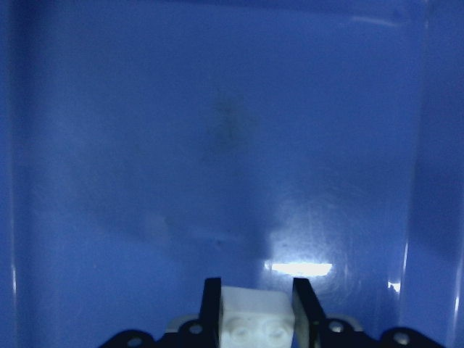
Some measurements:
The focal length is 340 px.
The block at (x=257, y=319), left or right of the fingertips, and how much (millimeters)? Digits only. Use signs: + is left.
3
